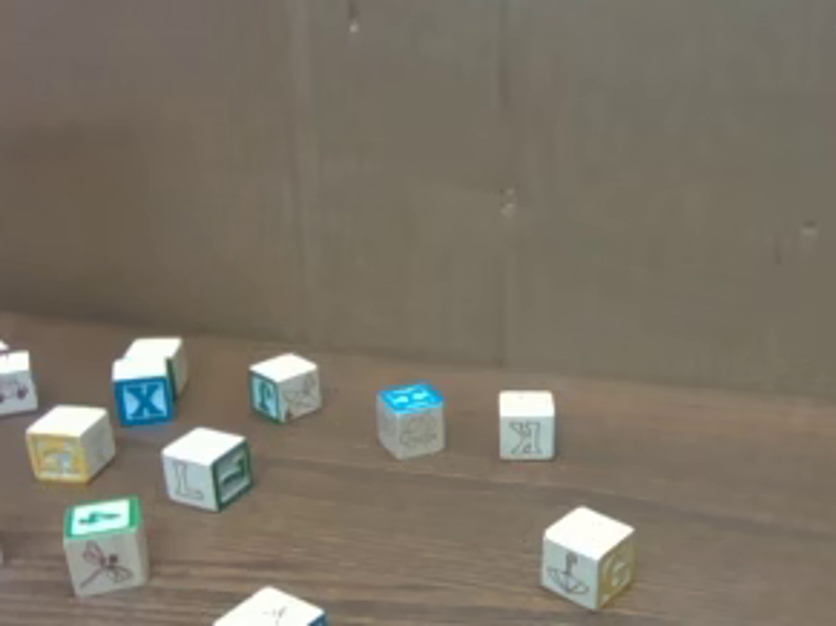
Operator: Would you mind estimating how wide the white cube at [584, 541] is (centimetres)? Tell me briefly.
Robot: The white cube at [584, 541] is roughly 3.9 cm across.
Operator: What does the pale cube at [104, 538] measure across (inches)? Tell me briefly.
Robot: Edge to edge, the pale cube at [104, 538] spans 1.2 in.
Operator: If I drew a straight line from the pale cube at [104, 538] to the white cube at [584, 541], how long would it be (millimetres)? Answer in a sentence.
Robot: The vector from the pale cube at [104, 538] to the white cube at [584, 541] has a length of 207 mm.
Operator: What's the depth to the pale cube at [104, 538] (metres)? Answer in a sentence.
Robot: Seen from the camera, the pale cube at [104, 538] lies at a depth of 0.401 m.
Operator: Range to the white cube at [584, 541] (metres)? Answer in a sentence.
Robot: The estimated depth of the white cube at [584, 541] from the camera is 0.406 m.
